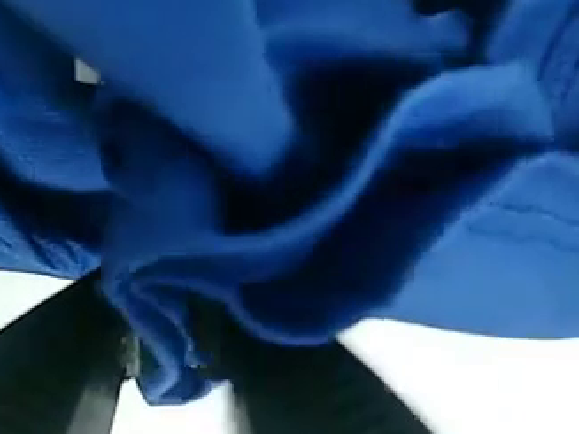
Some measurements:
- How far does the spot at (x=401, y=360) sit from the spot at (x=59, y=156)? (Unit: millimetres)
- 93 millimeters
- distance camera the spot at (x=558, y=431)
(Unit: millimetres)
- 203 millimeters
- what depth is the spot at (x=436, y=349) at
(Unit: millimetres)
- 188 millimeters
